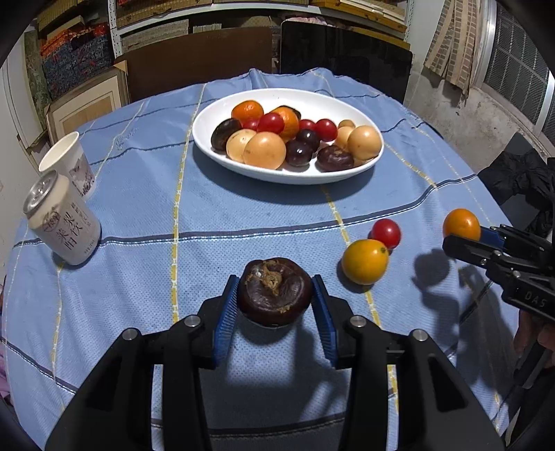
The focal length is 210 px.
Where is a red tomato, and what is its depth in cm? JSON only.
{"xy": [386, 230], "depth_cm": 17.3}
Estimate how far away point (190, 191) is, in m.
0.217
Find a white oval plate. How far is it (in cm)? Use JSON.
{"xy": [315, 107], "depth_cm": 32.8}
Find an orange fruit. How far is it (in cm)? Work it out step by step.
Position in the image: (365, 259)
Edge pixels: (356, 283), (373, 239)
Size in the image = sqrt((373 - 356)**2 + (283 - 239)**2) = 47 px
True size ~ 3.5 cm
Depth = focal length * true size / size in the image = 210 * 3.5 / 47 = 15.6 cm
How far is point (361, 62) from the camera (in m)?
1.455
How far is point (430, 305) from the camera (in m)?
0.153
